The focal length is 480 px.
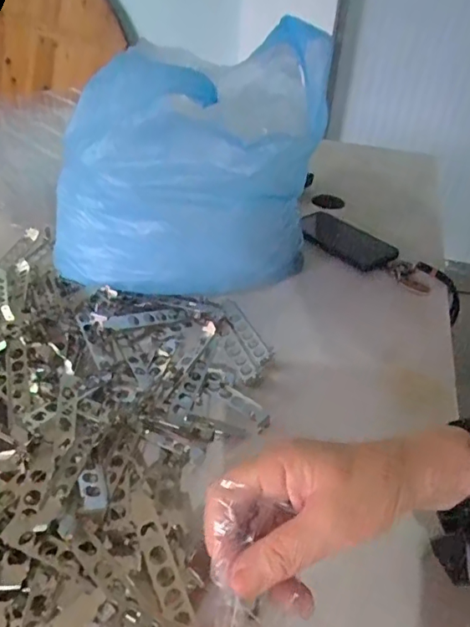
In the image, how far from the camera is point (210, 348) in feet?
1.78

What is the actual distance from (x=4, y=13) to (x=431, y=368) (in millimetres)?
2137

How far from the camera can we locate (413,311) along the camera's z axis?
648 mm

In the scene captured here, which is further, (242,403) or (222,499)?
(242,403)

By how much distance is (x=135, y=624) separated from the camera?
0.31 m

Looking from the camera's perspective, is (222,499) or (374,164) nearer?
(222,499)

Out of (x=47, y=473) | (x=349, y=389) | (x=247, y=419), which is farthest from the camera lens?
(x=349, y=389)

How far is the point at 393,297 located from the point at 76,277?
1.378 feet

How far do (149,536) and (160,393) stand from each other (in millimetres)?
145

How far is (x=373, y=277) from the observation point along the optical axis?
0.69 metres

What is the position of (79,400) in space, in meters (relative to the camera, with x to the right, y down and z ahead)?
(-0.142, 0.079, 0.439)

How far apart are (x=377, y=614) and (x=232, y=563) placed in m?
0.14

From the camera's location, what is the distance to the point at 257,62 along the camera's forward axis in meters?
0.59

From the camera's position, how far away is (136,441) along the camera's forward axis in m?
0.43

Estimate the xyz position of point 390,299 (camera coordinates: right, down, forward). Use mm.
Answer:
(215, -19, 664)

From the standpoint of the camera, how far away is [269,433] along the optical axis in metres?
0.45

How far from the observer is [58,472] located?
383 mm

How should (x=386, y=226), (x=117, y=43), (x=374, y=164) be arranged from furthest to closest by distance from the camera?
(x=117, y=43) > (x=386, y=226) > (x=374, y=164)

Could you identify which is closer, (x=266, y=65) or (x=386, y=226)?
(x=266, y=65)

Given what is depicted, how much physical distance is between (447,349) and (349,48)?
1.11m

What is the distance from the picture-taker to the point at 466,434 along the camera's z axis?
0.32m

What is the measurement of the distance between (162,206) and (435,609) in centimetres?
41.3

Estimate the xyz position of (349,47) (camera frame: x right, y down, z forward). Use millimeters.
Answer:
(324, -756, 1367)
